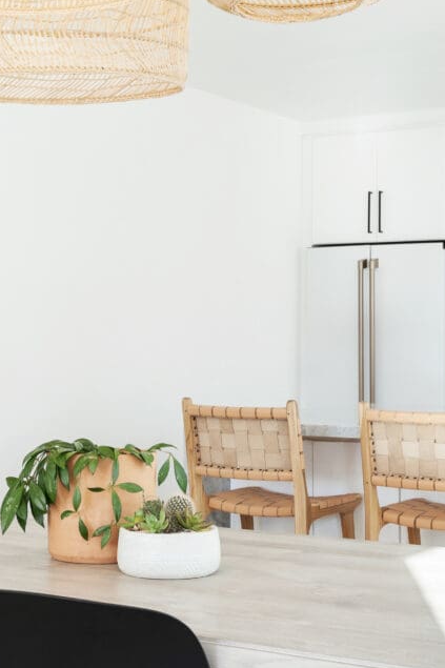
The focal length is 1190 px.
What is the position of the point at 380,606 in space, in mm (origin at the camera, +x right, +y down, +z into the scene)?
(245, 421, 1870)

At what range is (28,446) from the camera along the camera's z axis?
4645mm

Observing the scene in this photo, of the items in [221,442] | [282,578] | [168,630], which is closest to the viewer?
[168,630]

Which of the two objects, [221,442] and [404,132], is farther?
[404,132]

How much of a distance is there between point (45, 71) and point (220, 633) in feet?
4.22

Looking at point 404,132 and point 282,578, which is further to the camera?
point 404,132

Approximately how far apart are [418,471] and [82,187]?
2.05m

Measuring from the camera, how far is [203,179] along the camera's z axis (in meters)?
5.71

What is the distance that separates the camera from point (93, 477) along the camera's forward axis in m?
2.28

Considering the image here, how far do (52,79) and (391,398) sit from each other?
3794 mm

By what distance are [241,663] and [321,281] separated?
4866mm

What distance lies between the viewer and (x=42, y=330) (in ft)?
15.5

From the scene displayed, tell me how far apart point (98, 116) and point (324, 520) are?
1.92m

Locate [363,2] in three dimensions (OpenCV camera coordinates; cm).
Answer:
(25, -58, 207)

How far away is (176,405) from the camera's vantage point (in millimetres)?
5499

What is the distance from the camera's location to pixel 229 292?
591cm

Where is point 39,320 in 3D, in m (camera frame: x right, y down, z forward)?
(-0.72, -0.06, 4.71)

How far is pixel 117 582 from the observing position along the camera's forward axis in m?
2.10

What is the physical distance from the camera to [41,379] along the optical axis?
4.72m

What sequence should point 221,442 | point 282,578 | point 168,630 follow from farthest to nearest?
point 221,442 > point 282,578 > point 168,630

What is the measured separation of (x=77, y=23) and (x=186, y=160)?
3.14 m

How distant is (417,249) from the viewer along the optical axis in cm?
606
